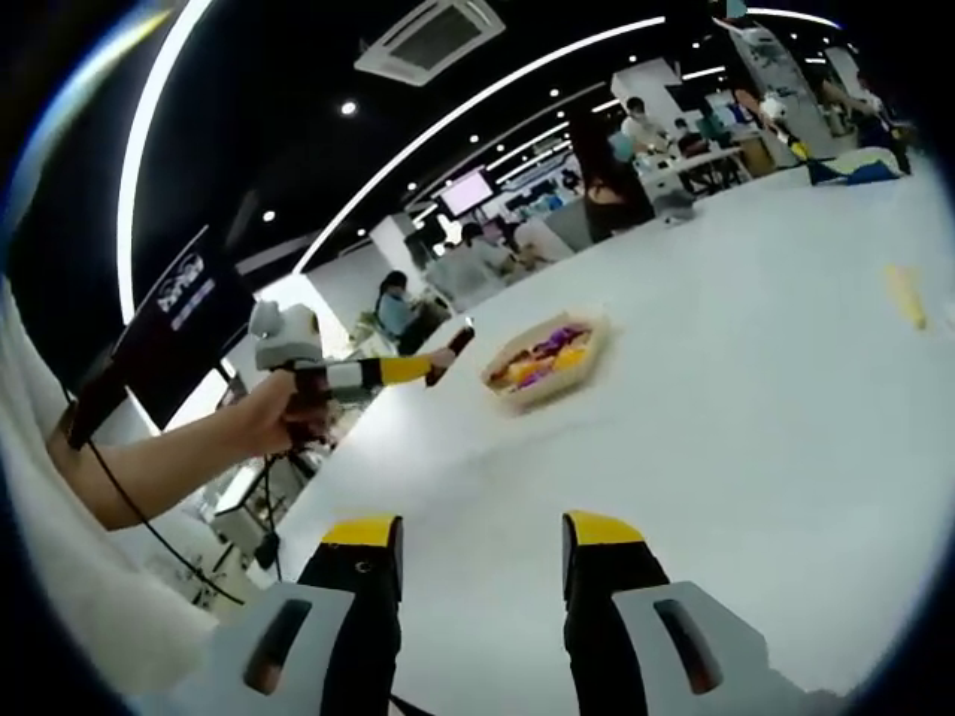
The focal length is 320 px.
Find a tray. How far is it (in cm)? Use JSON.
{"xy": [584, 361], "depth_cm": 37.3}
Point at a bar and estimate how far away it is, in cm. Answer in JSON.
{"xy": [457, 346], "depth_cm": 31.1}
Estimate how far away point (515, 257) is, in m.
2.057
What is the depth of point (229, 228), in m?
2.467
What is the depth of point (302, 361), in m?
0.270
